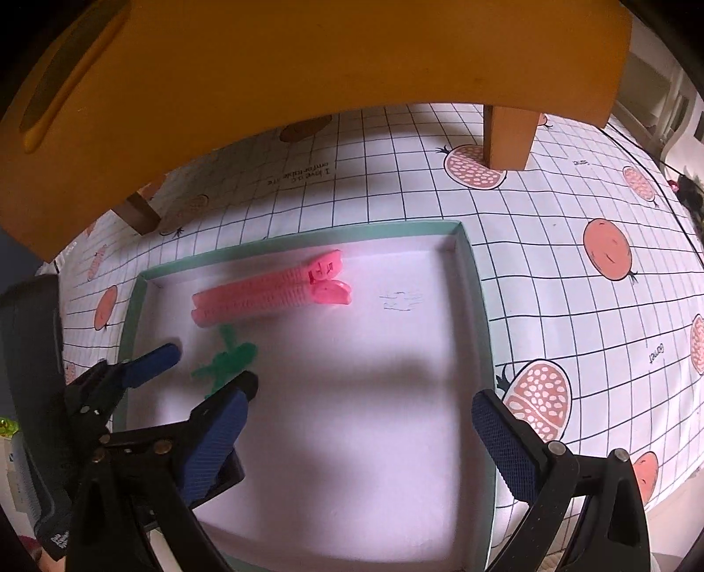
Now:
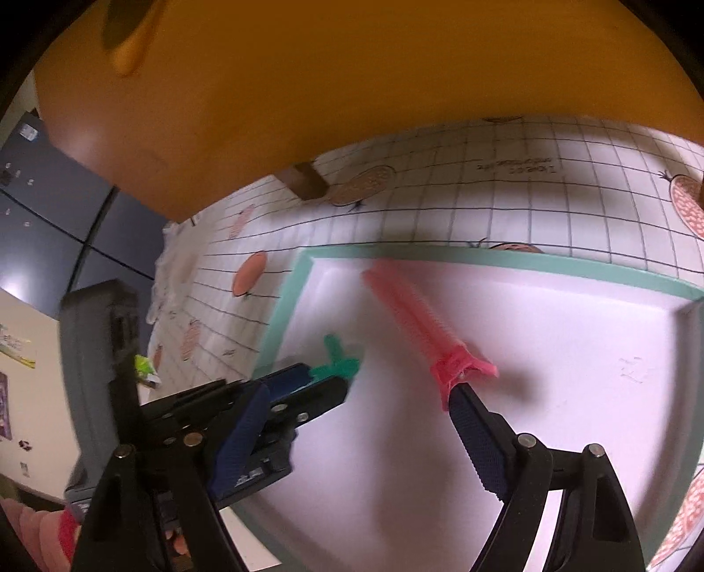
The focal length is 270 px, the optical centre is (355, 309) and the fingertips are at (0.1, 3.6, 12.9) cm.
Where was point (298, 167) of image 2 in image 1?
[137, 207]
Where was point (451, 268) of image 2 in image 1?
[237, 264]
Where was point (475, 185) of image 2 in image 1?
[264, 198]
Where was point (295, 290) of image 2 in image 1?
[136, 310]
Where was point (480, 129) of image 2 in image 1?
[278, 151]
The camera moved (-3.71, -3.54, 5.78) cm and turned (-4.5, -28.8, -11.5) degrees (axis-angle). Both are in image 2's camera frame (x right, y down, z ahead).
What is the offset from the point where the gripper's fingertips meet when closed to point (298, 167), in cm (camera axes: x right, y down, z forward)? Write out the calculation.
In image 1: (137, 207)
Lens distortion: too large to triangulate
Depth by eye: about 25.4 cm
Right of the camera: about -6.1 cm
Down from the camera: about -15.1 cm
Offset = (right, down, depth) - fingertips = (-6.1, -15.1, 25.4) - (0.1, 3.6, 12.9) = (-6.2, -18.7, 12.5) cm
Between the fingers? no
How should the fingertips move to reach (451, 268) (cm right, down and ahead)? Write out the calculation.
In image 1: (237, 264)
Lens distortion: too large to triangulate
Depth by eye: about 15.6 cm
Right of the camera: about 5.8 cm
Down from the camera: about -2.5 cm
Offset = (right, down, depth) - fingertips = (5.8, -2.5, 15.6) - (0.1, 3.6, 12.9) = (5.7, -6.1, 2.7) cm
Between the fingers? no
